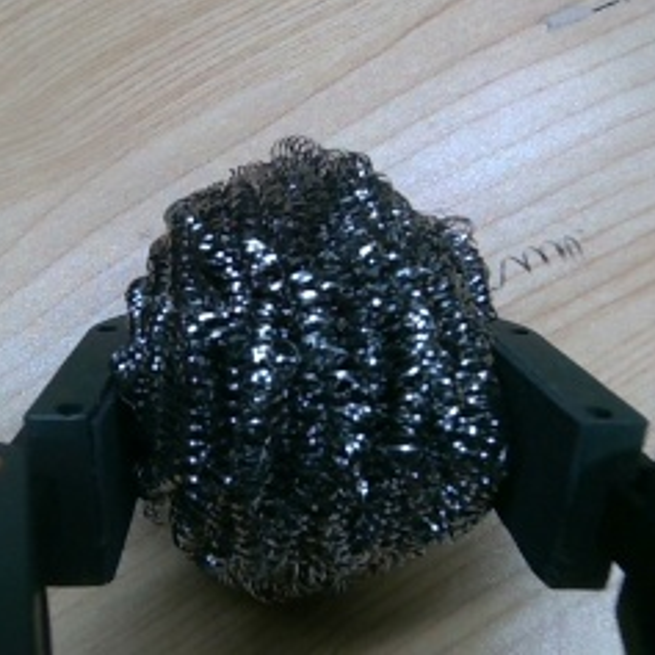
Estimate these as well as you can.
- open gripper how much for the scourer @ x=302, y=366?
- About 4.8 centimetres
